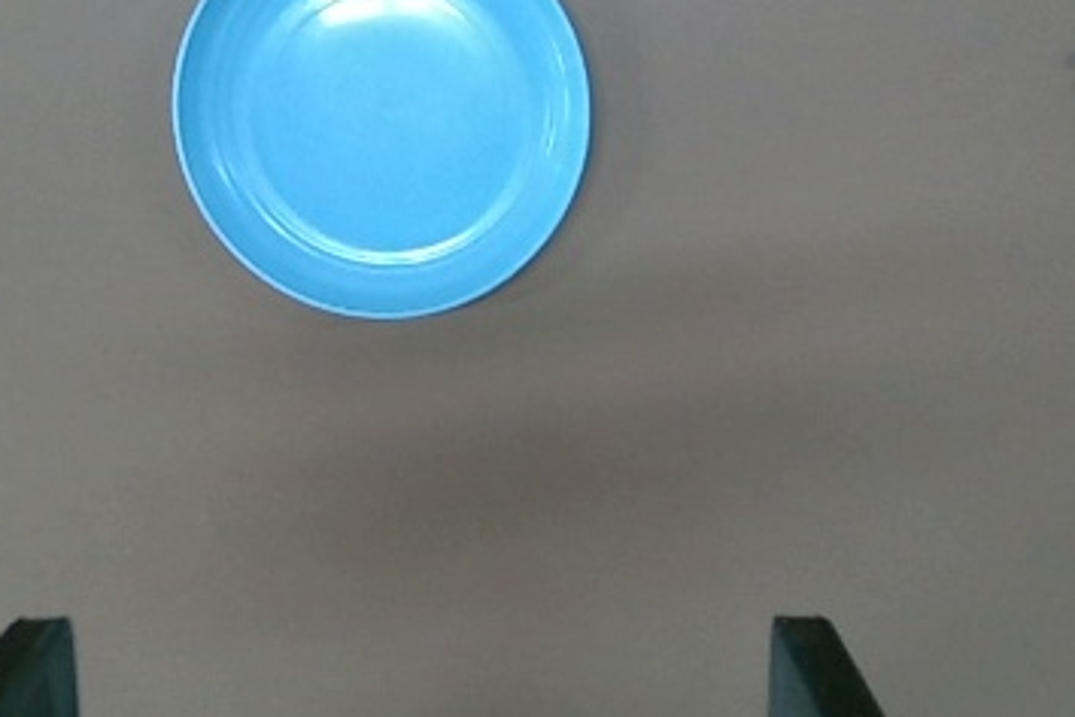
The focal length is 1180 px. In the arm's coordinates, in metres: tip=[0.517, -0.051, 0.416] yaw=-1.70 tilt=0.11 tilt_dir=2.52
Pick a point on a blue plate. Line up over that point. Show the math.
Blue plate: at (381, 107)
Going straight down, the gripper lands at: (524, 170)
Gap right in the picture ≈ -0.069 m
Gap up in the picture ≈ 0.030 m
Picture right, in the arm's axes = (cos(yaw), sin(yaw)) = (cos(-1.70), sin(-1.70)) = (-0.129, -0.992)
Picture up, in the arm's axes = (-sin(yaw), cos(yaw)) = (0.992, -0.129)
Move = gap right × picture right + gap up × picture up = -0.069 × (-0.129, -0.992) + 0.030 × (0.992, -0.129) = (0.039, 0.065) m
Goal = tip + move = (0.517, -0.051) + (0.039, 0.065) = (0.556, 0.014) m
Length of the move = √(0.039² + 0.065²) = 0.076 m
Already lined up (within 0.02 m)? 0.076 ≥ 0.02, so no
